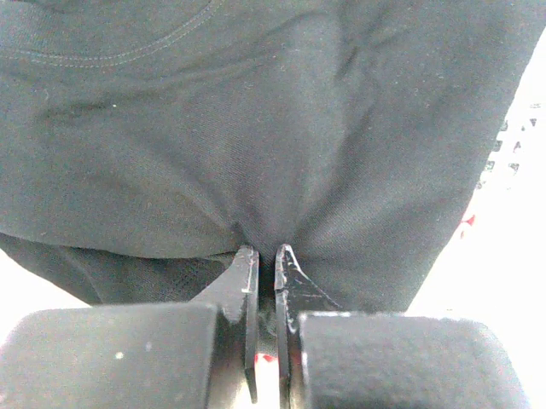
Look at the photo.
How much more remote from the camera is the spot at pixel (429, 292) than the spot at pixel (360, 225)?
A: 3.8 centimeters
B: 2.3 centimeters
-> B
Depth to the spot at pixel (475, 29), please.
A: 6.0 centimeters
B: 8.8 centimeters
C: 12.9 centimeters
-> C
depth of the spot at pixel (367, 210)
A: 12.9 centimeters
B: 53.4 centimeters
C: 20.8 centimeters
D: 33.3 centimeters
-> A
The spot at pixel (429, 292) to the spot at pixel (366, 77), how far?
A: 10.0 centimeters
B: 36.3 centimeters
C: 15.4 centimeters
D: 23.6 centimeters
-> A
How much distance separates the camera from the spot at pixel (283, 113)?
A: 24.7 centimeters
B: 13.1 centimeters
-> B
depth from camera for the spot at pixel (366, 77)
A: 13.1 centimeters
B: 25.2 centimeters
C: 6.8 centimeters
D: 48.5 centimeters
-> A
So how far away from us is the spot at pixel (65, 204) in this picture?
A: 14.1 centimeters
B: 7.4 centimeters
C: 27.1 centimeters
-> A
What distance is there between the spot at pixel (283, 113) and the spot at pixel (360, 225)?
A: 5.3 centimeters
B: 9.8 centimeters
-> A
